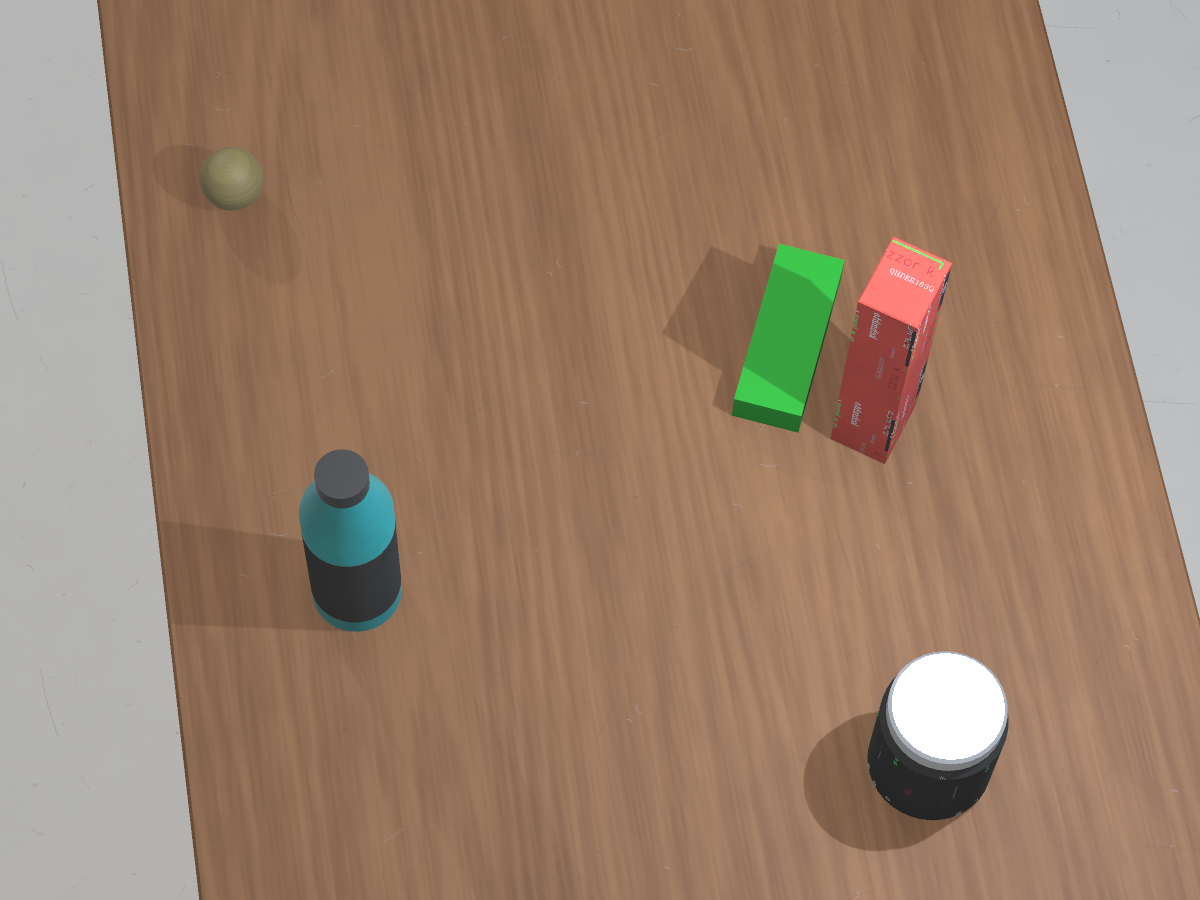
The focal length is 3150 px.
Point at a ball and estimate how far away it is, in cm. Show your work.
Location: (231, 178)
Endpoints: (199, 179), (262, 179)
Apparent size = 262 - 199 = 63 px
Real size ≈ 3.9 cm
Depth = focal length · real size / apparent size = 3150 · 3.9 / 63 = 195.0 cm
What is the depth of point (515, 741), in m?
1.846
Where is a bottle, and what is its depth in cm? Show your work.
Location: (350, 543)
Endpoints: (304, 546), (396, 533)
Apparent size = √((396 - 304)² + (546 - 533)²) = 93 px
Real size ≈ 5.2 cm
Depth = focal length · real size / apparent size = 3150 · 5.2 / 93 = 176.1 cm
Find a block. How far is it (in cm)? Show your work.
Location: (788, 338)
Endpoints: (764, 423), (811, 252)
Apparent size = √((811 - 764)² + (423 - 252)²) = 177 px
Real size ≈ 11.5 cm
Depth = focal length · real size / apparent size = 3150 · 11.5 / 177 = 204.7 cm
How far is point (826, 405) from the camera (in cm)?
194.2
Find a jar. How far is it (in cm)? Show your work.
Location: (938, 735)
Endpoints: (879, 712), (997, 759)
Apparent size = √((997 - 879)² + (759 - 712)²) = 127 px
Real size ≈ 7.1 cm
Depth = focal length · real size / apparent size = 3150 · 7.1 / 127 = 176.1 cm
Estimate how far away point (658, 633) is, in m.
1.877
